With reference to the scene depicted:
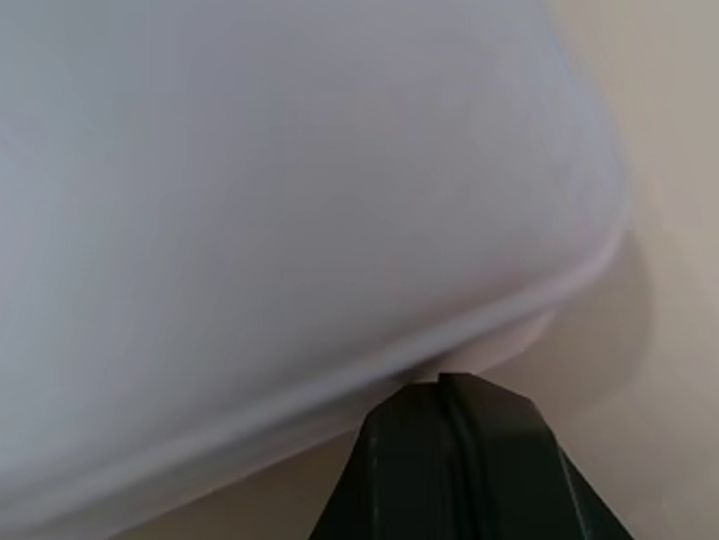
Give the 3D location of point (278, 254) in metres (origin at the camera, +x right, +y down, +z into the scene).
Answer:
(-0.007, -0.001, 0.077)

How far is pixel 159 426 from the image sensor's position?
0.232 ft

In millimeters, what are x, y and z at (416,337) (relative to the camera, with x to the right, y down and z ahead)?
(5, 6, 78)

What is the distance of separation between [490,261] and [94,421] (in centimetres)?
3.8

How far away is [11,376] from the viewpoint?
0.07 meters

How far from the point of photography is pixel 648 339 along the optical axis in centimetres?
10.3

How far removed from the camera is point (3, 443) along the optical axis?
0.07 m

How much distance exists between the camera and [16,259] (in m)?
0.07

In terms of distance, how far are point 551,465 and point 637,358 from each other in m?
0.04

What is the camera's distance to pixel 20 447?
0.07 meters

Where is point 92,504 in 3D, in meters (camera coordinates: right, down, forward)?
(-0.023, 0.020, 0.071)

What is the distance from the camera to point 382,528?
0.06 meters

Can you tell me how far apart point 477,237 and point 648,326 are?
0.03 metres

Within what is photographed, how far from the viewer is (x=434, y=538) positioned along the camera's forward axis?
0.06 metres

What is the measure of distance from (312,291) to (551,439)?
2.5 cm

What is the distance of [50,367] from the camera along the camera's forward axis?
71 millimetres
